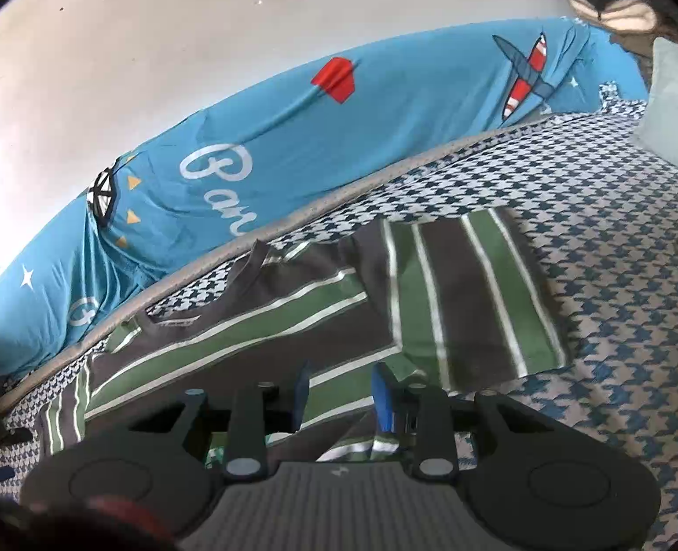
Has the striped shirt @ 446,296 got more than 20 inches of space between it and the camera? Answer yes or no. No.
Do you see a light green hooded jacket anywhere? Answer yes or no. No.
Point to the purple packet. There isn't a purple packet in this view.
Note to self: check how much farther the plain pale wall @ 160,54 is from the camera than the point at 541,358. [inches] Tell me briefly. It's 6.0 inches deeper.
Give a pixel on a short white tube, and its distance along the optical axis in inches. No short white tube in view, so I can't say.
